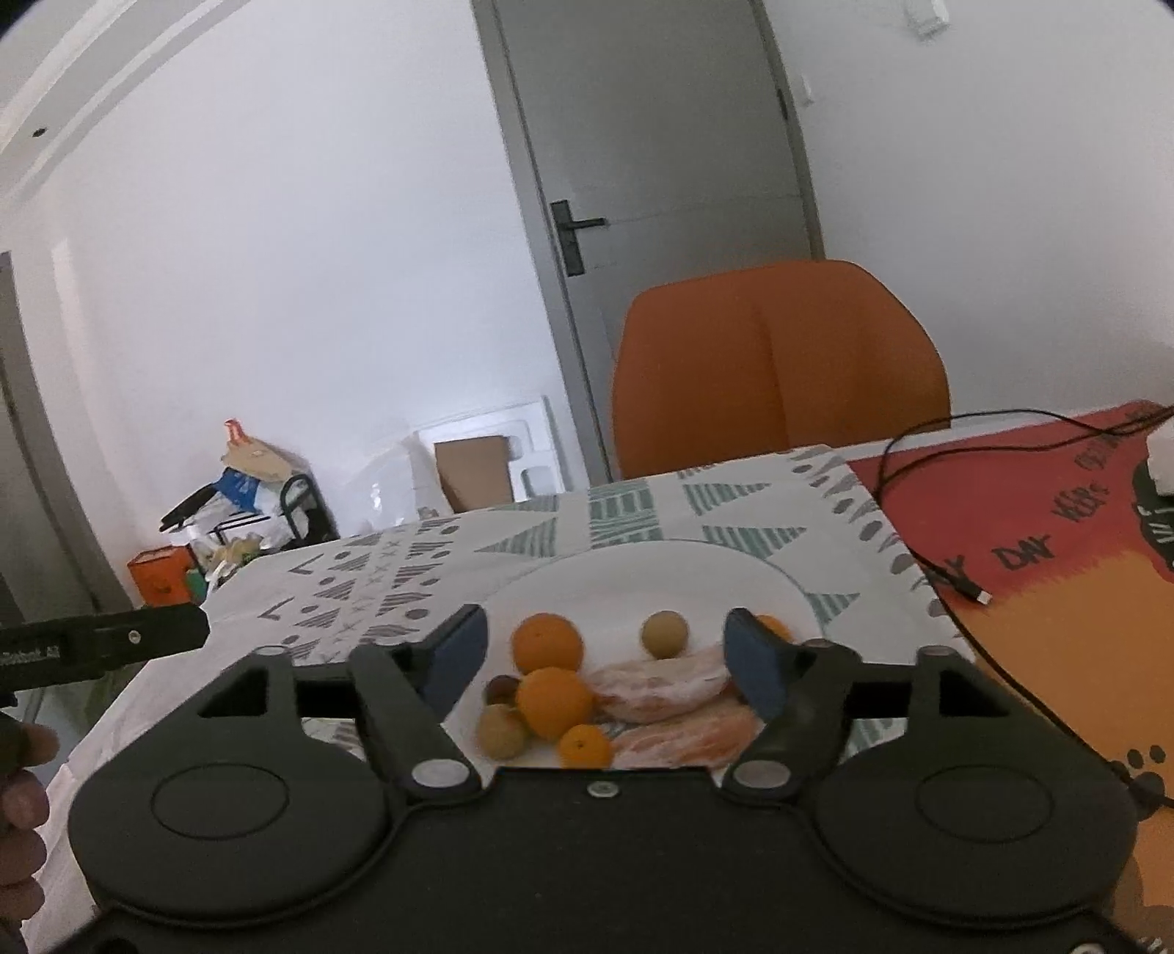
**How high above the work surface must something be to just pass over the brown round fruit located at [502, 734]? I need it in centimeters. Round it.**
3 centimeters

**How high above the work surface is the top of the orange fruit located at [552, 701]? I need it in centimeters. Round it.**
4 centimeters

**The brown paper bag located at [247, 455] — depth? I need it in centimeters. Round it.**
169 centimeters

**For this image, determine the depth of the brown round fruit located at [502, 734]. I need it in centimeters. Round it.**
24 centimeters

